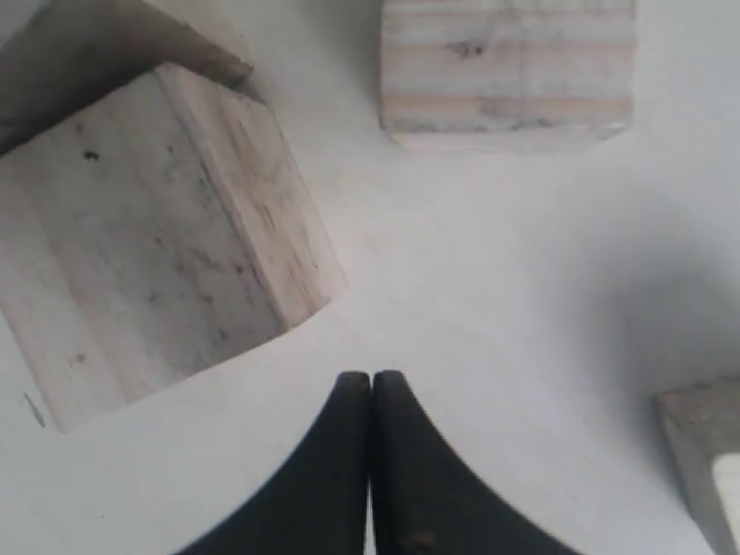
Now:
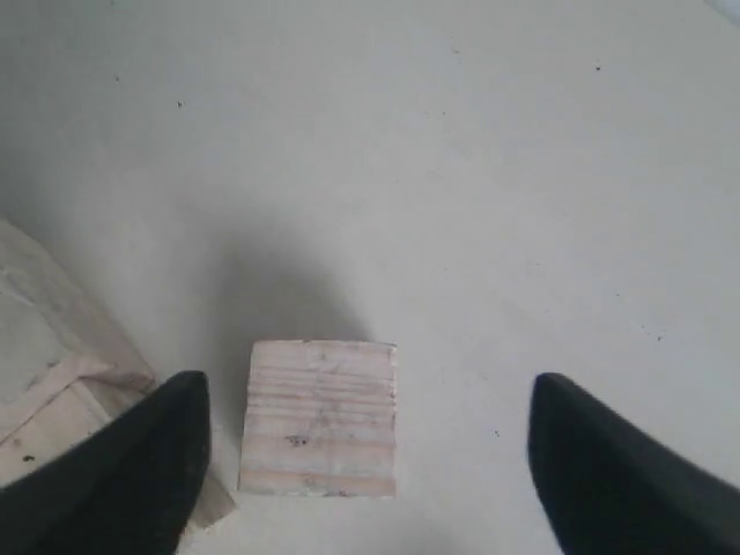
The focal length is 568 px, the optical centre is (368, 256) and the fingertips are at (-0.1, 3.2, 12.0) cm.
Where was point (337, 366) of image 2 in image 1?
out of view
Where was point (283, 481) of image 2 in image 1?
[449, 110]
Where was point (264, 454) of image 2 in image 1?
[416, 74]
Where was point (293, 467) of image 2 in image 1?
[462, 90]
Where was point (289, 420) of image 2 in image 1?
[453, 19]
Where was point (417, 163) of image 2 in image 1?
out of view
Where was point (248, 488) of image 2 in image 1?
[395, 123]
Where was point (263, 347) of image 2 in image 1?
out of view
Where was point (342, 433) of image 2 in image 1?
[543, 31]
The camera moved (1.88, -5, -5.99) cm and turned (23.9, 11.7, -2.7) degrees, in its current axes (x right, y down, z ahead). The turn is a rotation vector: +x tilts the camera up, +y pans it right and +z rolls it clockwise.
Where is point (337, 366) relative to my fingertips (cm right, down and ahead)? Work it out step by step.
Same point in image 1: out of view, so can't triangulate
Depth ≈ 19.3 cm
Right of the camera = (x − centre x) × depth / focal length = (337 − 368) × 19.3 / 568 = -1.1 cm
Down from the camera = (y − centre y) × depth / focal length = (366 − 256) × 19.3 / 568 = 3.7 cm
From the fingertips = (right, down, depth) − fingertips = (-1.1, 3.7, 19.3) − (-0.1, 3.2, 12.0) = (-1.0, 0.5, 7.3) cm
Between the fingers? no
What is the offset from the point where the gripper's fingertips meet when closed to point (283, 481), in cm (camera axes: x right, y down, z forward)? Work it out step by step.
Same point in image 1: (449, 110)
Lens distortion: small
With the camera's turn undone = (449, 110) rotated by (-23.9, -11.7, 2.7) degrees = (331, 353)
Disparity in y = 353 − 481 = -128 px
Pixels from centre = 353 − 256 = 97 px
Depth = (focal length × move down − pixels from centre × move ahead) / disparity = (568 × (-5) − 97 × (-5.99)) / (-128) = (-2840 − (-581.03)) / (-128) = -2258.97 / (-128) = 17.6 cm
Right of the camera = (x − centre x) × depth / focal length = (283 − 368) × 17.6 / 568 = -2.6 cm
Down from the camera = (y − centre y) × depth / focal length = (481 − 256) × 17.6 / 568 = 7.0 cm
From the fingertips = (right, down, depth) − fingertips = (-2.6, 7.0, 17.6) − (-0.1, 3.2, 12.0) = (-2.5, 3.8, 5.6) cm
Between the fingers? no
